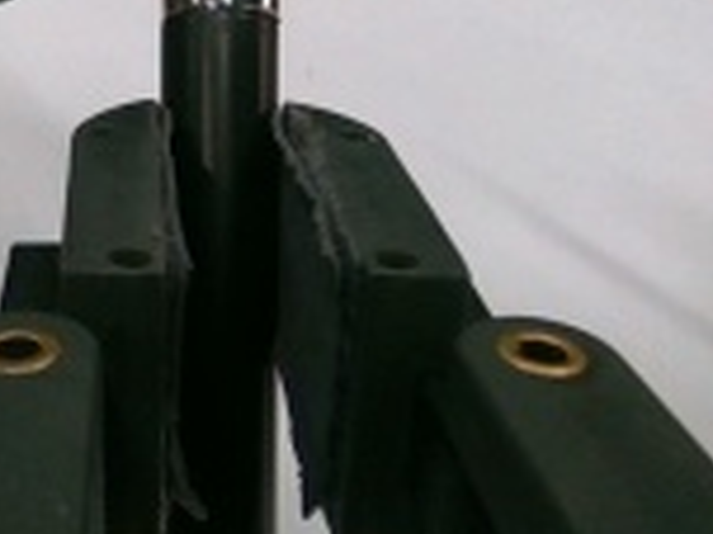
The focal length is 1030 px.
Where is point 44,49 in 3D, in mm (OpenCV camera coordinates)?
(-105, -73, 331)

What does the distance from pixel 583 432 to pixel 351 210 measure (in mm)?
23

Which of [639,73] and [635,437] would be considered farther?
[639,73]

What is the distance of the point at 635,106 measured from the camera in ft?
1.159

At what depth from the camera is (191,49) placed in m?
0.088

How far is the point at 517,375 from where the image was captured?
71 mm

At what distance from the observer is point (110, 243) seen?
0.071 metres

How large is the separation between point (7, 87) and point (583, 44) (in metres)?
0.206

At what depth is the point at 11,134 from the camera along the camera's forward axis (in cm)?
28.7

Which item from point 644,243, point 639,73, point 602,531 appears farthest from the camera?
point 639,73

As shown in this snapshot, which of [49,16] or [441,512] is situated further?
[49,16]

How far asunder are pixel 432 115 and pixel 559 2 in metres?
0.115

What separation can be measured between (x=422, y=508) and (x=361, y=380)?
0.035ft

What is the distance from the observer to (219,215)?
8.9cm

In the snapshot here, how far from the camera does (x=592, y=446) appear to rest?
65mm

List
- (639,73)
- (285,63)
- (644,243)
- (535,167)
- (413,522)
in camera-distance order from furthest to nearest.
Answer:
(639,73)
(285,63)
(535,167)
(644,243)
(413,522)

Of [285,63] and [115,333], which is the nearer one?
[115,333]

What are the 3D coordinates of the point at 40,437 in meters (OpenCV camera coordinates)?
(-0.018, 0.010, 0.058)

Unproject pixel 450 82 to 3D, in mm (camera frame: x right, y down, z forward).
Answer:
(30, -62, 351)

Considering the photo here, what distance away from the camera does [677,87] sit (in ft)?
1.214

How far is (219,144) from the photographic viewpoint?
0.088 m

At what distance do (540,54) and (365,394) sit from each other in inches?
12.56

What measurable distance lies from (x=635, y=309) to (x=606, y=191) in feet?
0.173
